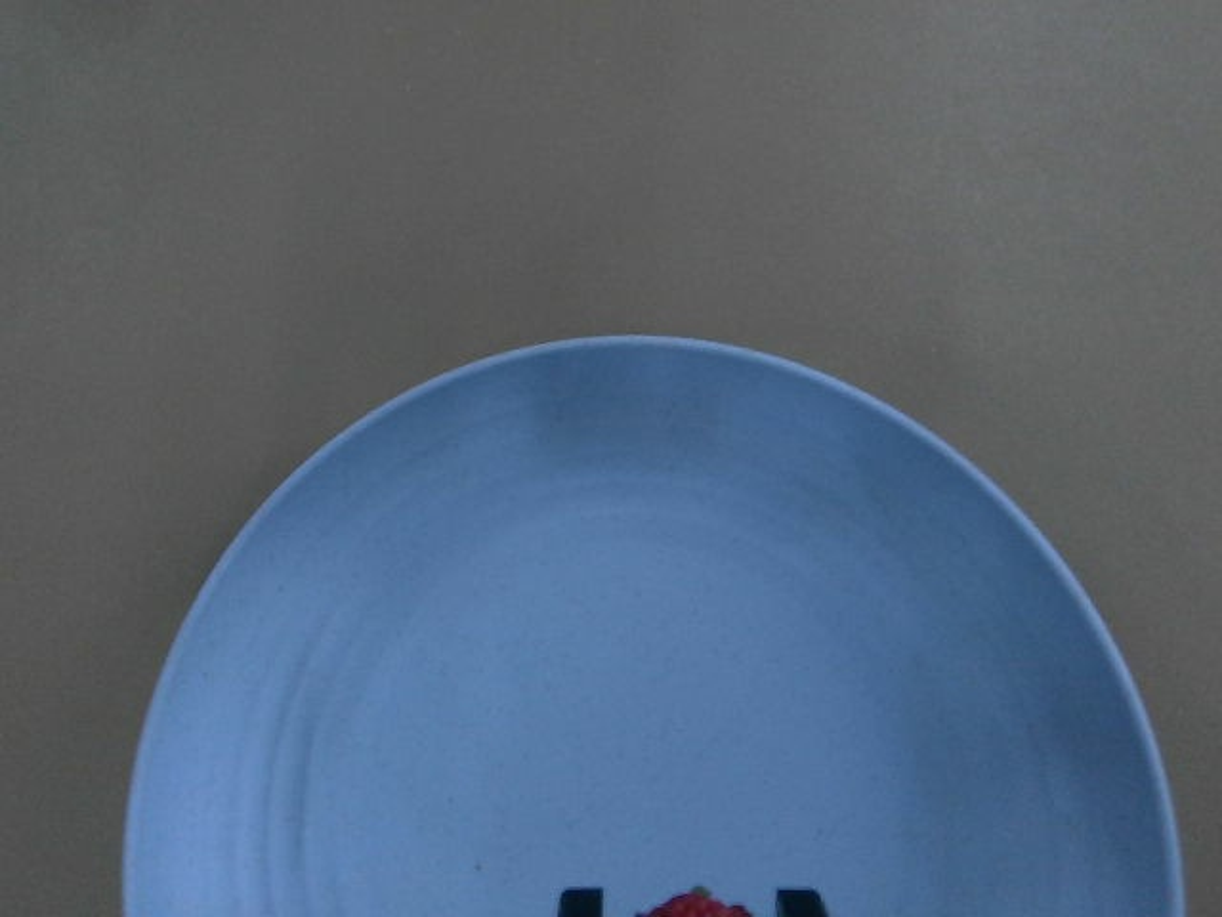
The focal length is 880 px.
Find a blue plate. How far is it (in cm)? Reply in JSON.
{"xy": [646, 619], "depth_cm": 22.3}
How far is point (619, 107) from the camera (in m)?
0.263
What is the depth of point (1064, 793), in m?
0.191
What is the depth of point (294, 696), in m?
0.222
